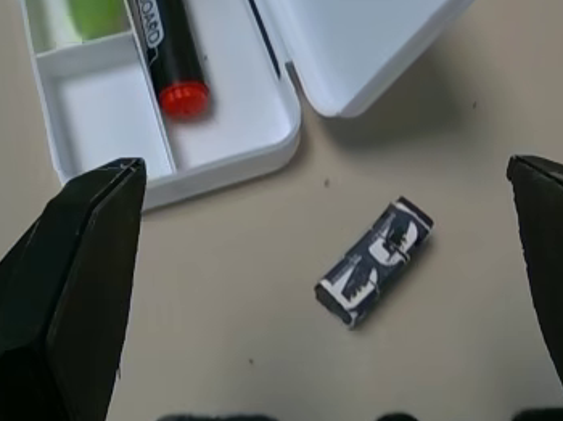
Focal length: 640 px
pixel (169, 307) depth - 206 mm
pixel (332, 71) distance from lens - 211 mm
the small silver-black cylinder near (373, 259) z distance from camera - 204 mm
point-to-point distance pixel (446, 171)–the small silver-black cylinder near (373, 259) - 49 mm
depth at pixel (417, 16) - 176 mm
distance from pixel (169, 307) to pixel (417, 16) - 117 mm
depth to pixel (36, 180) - 217 mm
